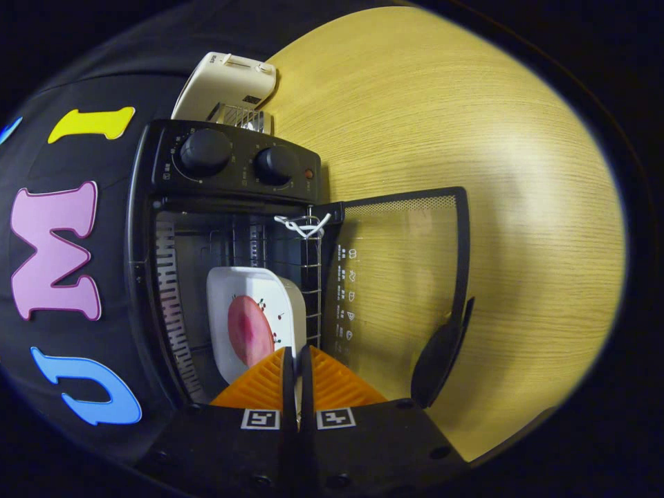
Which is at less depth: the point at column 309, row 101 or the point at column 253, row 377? the point at column 253, row 377
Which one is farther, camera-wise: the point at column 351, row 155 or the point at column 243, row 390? the point at column 351, row 155
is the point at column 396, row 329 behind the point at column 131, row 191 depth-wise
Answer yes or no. yes
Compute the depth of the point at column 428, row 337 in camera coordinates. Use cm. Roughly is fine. 15 cm
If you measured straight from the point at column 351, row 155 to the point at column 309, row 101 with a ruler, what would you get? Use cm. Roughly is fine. 13 cm
